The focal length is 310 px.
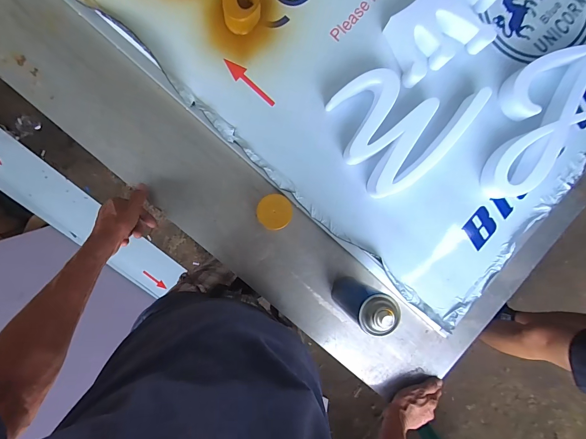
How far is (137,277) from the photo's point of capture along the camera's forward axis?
48.11 inches

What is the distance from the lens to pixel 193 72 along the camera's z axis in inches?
22.00

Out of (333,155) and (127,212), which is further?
(333,155)

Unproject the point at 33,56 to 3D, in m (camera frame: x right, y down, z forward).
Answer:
(-0.467, -0.293, 0.555)

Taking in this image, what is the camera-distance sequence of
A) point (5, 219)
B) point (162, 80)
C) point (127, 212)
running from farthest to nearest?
point (5, 219) > point (162, 80) > point (127, 212)

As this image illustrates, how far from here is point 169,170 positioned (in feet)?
1.917

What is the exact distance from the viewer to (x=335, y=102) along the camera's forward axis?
59.2 centimetres

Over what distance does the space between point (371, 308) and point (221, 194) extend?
1.108ft

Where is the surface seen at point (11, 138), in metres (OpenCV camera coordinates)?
(-1.134, -0.323, 1.222)

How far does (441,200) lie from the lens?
60.3 centimetres

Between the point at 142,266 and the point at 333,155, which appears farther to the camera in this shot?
the point at 142,266

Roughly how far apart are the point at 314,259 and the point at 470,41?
500mm

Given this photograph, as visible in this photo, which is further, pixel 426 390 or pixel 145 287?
pixel 145 287

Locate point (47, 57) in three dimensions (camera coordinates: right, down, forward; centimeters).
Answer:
(-44.2, -29.1, 55.6)

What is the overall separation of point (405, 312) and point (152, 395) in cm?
50.3

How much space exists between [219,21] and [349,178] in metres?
0.369

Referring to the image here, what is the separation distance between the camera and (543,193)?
641mm

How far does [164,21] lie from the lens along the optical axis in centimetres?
55.9

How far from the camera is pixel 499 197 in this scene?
0.632m

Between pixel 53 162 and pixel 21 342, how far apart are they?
1.175 m

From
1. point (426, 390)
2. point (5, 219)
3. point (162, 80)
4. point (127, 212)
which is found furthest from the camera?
point (5, 219)

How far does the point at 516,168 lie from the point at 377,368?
468mm

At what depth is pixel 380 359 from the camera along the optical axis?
2.042ft
